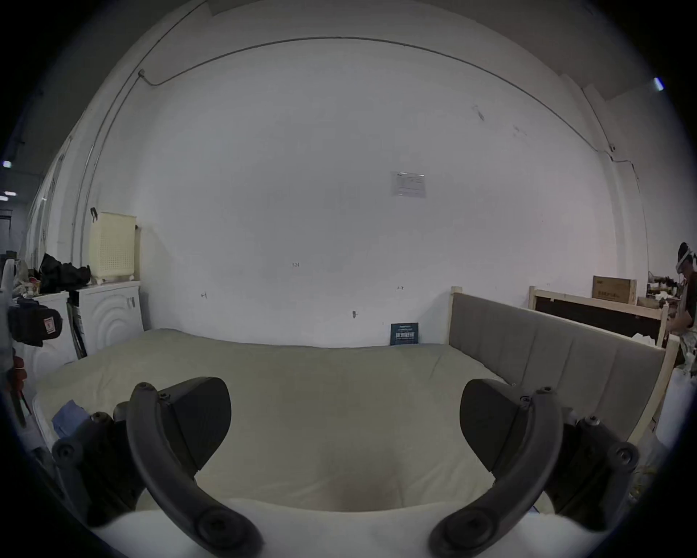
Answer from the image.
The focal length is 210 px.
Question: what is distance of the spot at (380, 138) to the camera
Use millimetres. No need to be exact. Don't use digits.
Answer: One thousand one hundred thirty-three millimetres.

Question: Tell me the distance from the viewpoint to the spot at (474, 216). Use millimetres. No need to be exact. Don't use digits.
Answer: One thousand one hundred ninety-two millimetres.

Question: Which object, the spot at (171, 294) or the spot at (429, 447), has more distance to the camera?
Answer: The spot at (171, 294).

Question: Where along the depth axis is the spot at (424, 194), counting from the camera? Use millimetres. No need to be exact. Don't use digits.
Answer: One thousand one hundred seventy millimetres.

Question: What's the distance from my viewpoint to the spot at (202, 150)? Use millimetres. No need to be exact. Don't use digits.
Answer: One thousand sixty-two millimetres.

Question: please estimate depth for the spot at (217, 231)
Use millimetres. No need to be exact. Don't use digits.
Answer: One thousand one hundred nineteen millimetres.

